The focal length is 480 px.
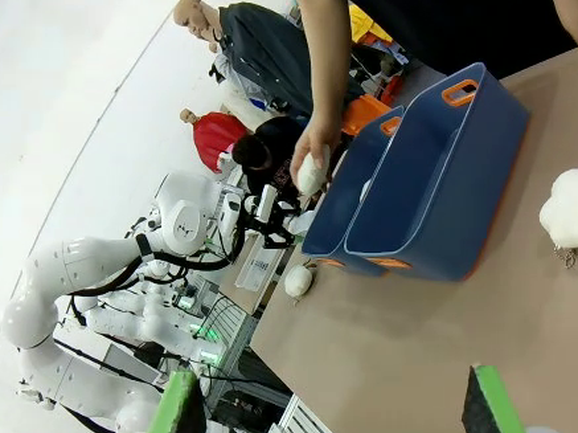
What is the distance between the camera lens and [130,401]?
3.078 feet

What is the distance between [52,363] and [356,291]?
0.64 metres

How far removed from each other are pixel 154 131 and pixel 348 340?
14.734 ft

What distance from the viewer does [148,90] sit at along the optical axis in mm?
4785

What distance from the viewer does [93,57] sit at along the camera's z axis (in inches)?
176.35

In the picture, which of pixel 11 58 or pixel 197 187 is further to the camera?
pixel 11 58

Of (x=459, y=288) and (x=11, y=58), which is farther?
(x=11, y=58)

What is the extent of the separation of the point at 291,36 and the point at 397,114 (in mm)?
1395

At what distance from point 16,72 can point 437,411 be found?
16.407 ft

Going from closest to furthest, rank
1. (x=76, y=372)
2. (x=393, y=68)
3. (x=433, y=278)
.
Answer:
1. (x=433, y=278)
2. (x=76, y=372)
3. (x=393, y=68)

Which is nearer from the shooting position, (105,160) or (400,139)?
(400,139)

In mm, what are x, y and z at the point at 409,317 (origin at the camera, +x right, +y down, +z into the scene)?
(159, 133, 614)

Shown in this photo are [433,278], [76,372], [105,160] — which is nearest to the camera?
[433,278]

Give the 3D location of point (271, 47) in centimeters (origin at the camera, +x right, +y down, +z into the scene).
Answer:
(-8.3, -75.7, 205.8)

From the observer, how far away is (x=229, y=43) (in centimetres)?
216.5

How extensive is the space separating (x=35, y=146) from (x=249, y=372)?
3.47m

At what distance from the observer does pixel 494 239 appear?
0.53 m

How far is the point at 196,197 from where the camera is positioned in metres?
0.99

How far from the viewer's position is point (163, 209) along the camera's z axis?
3.289 ft

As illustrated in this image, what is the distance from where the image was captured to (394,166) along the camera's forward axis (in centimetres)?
71.6

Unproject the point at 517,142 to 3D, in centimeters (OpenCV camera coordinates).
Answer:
(28.9, -9.8, 55.8)

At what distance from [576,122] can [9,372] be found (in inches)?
204.20

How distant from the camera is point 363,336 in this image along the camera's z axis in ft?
2.29
